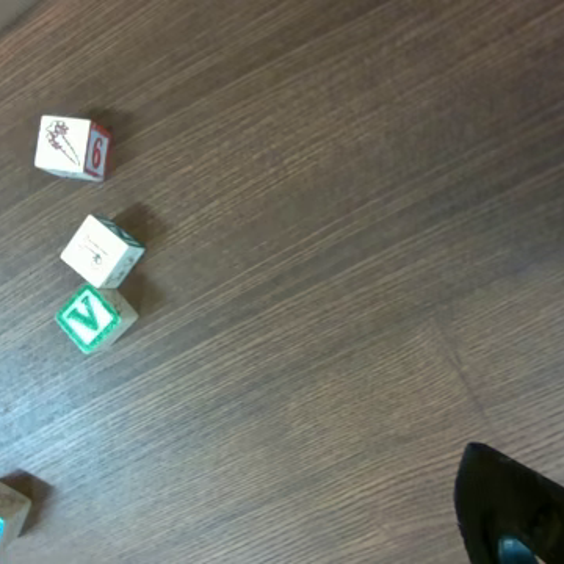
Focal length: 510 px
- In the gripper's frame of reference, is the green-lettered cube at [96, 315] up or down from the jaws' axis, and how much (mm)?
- down: 62 mm
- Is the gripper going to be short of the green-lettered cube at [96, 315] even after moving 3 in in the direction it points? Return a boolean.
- true
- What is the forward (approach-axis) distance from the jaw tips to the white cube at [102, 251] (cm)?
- 18.8 cm
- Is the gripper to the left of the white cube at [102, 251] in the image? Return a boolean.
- false
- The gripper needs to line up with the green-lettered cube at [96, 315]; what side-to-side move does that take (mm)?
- left: 64 mm
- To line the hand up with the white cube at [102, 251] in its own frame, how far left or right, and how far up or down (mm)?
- left: 61 mm, then down: 30 mm
